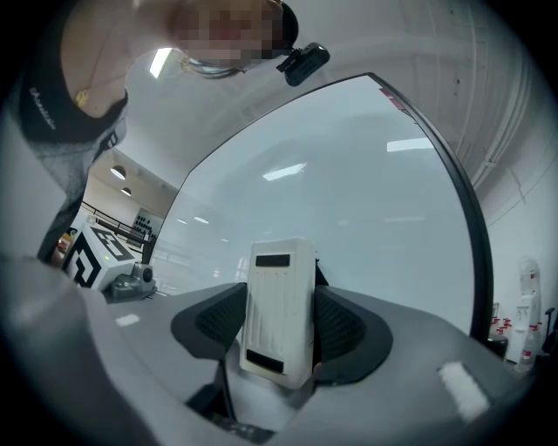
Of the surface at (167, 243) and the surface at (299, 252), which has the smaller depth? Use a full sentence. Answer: Looking at the surface at (167, 243) and the surface at (299, 252), what sits nearer the lens is the surface at (299, 252).
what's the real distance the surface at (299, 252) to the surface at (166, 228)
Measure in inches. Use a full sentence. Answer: A straight line from the surface at (299, 252) to the surface at (166, 228) would be 33.9 inches long.
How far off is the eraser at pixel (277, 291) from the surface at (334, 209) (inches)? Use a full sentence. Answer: Measured in 3D, the distance from the surface at (334, 209) to the eraser at pixel (277, 291) is 4.9 inches.
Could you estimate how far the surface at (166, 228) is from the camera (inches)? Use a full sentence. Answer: The surface at (166, 228) appears at a camera distance of 24.8 inches.
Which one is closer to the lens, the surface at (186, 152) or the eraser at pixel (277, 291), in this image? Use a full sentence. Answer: Of the surface at (186, 152) and the eraser at pixel (277, 291), the shallower in depth is the eraser at pixel (277, 291).
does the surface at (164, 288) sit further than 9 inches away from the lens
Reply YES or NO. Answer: YES
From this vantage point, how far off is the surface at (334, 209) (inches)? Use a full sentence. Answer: Measured from the camera, the surface at (334, 209) is 6.5 inches away.
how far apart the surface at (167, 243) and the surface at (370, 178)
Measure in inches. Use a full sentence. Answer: Measured point to point, the surface at (167, 243) and the surface at (370, 178) are 31.0 inches apart.
